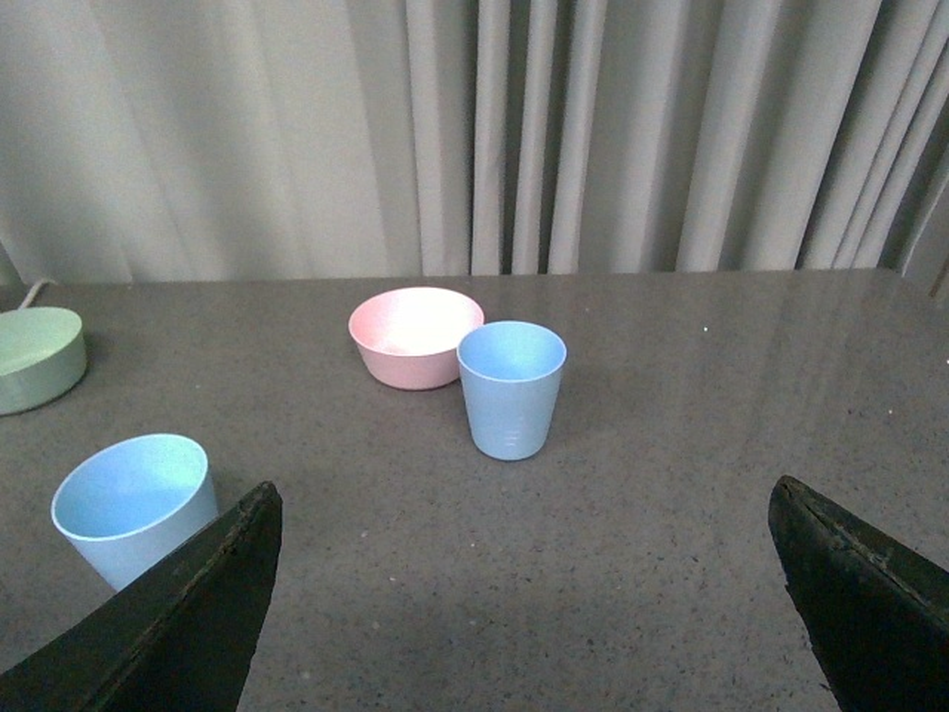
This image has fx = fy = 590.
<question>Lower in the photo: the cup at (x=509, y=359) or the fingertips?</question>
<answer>the fingertips</answer>
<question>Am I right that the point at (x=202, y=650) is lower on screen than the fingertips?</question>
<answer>yes</answer>
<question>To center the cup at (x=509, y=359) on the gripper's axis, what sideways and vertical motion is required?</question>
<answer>right by 1.7 centimeters; down by 15.6 centimeters</answer>
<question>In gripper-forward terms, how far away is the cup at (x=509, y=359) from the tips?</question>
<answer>32.0 centimeters</answer>
